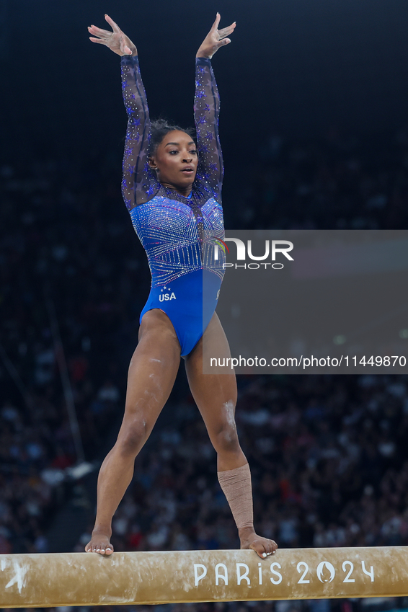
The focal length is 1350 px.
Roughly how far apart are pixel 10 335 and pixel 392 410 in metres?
5.34

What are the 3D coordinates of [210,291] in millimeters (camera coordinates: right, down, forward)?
(34, -80, 7523)

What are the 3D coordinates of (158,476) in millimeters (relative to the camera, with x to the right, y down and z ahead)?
(-551, 2091, 16570)

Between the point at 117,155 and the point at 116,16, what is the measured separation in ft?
7.48

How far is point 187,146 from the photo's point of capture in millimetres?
7704

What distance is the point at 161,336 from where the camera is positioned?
7231mm

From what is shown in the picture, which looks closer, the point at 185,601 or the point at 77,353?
the point at 185,601

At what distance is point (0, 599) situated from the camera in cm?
649

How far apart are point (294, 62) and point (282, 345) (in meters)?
6.43

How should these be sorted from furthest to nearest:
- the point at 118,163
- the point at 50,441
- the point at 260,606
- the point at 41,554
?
the point at 118,163, the point at 50,441, the point at 260,606, the point at 41,554

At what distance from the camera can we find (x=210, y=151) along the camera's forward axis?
25.8 ft

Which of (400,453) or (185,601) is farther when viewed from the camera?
(400,453)

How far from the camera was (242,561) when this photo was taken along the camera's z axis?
672cm

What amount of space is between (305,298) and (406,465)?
3178 mm

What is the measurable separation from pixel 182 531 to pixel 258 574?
343 inches

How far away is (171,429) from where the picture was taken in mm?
17803

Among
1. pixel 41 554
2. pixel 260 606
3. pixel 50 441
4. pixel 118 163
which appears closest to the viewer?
pixel 41 554

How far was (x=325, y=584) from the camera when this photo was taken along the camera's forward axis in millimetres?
6793

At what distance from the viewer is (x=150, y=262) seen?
25.2ft

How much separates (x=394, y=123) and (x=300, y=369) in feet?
14.5

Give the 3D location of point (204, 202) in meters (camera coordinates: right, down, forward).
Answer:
(0.00, -0.59, 7.74)

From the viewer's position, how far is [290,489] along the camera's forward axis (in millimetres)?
15701

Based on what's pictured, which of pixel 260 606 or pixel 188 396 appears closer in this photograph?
pixel 260 606
